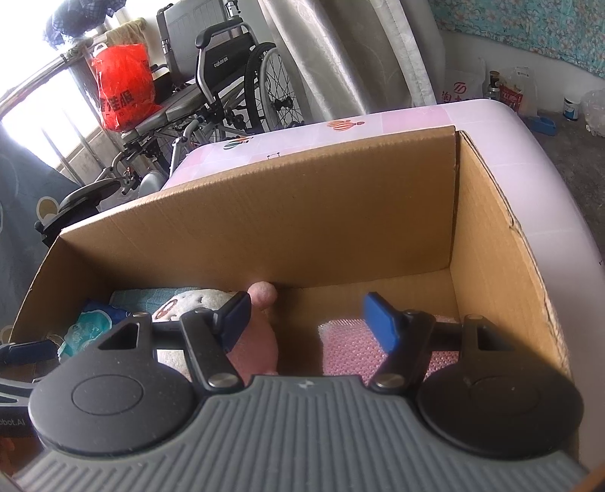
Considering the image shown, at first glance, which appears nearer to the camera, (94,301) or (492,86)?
(94,301)

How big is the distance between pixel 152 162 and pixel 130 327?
1.297 m

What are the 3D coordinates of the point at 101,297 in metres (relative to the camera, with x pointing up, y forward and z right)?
(-0.071, 0.255, -0.236)

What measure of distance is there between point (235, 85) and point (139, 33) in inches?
42.92

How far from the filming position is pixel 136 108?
2.588ft

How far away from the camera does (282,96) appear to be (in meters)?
1.005

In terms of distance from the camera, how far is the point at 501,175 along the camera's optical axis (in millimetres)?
243

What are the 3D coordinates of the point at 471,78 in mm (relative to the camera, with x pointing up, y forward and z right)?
(644, 870, 676)

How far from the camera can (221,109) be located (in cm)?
78.4

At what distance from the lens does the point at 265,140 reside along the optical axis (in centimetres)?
46.8

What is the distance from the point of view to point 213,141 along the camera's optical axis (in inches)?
32.21

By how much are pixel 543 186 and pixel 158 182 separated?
0.798 metres

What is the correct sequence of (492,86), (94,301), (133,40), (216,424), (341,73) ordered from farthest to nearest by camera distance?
(133,40) → (492,86) → (341,73) → (94,301) → (216,424)

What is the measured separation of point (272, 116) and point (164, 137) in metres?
0.529

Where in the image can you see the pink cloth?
(348,348)

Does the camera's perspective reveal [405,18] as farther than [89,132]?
No

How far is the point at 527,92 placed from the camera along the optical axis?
2.927 feet

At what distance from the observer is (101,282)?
0.845 ft
